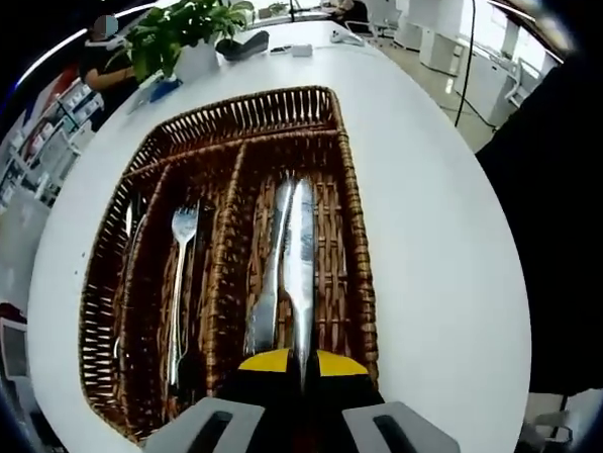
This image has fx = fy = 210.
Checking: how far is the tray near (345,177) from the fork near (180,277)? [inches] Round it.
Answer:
The distance is about 6 in.
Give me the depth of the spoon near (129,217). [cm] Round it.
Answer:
Looks like 19 cm.
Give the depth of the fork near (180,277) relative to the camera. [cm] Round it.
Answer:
About 16 cm.
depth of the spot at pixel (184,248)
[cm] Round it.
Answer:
Looks like 17 cm.
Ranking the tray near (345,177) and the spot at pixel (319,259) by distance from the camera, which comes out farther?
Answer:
the spot at pixel (319,259)
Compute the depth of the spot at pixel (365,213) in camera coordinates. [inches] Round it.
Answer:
7 in.
